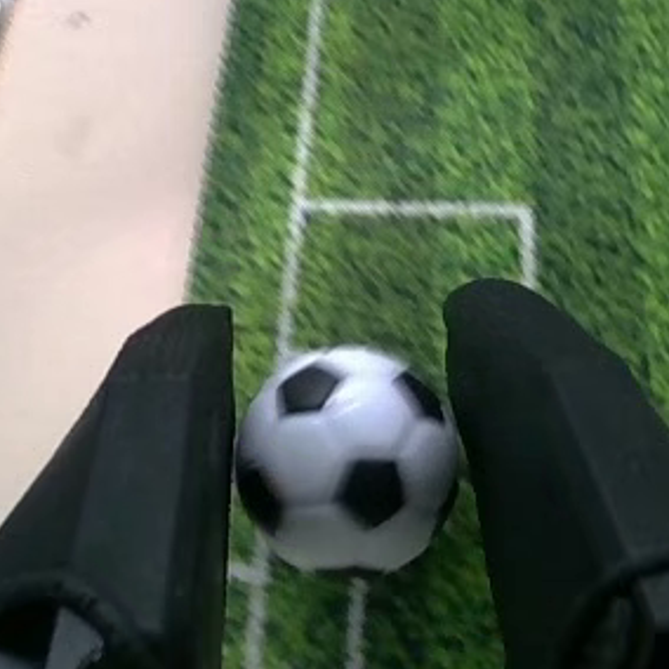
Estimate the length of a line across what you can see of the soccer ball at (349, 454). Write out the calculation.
Real size ≈ 2.1 cm
Endpoints: (349, 345), (349, 571)
Size in pixels = 571 − 345 = 226 px
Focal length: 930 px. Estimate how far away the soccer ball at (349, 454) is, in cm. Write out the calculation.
Distance = focal length × real size / size in pixels = 930 × 2.1 / 226 = 8.6 cm
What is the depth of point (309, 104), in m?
0.132
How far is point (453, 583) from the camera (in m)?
0.099
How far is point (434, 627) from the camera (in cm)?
9.8
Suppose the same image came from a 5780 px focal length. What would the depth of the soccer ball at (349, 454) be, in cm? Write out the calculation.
Distance = focal length × real size / size in pixels = 5780 × 2.1 / 226 = 53.7 cm
